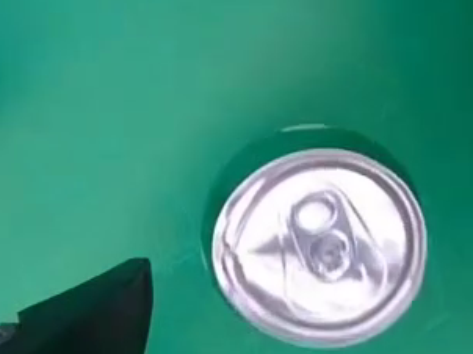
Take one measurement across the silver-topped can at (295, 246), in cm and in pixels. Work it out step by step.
Actual size ≈ 5.4 cm
Edges: (217, 278), (416, 198)
Apparent size = √((416 − 217)² + (278 − 198)²) = 214 px
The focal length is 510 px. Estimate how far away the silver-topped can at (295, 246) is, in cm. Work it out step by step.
Distance = focal length × actual size / apparent size = 510 × 5.4 / 214 = 12.9 cm
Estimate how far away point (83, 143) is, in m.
0.242
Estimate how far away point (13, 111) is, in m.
0.238
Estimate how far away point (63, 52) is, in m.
0.236
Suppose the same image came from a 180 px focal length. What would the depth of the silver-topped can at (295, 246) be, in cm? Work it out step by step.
Distance = focal length × actual size / apparent size = 180 × 5.4 / 214 = 4.5 cm
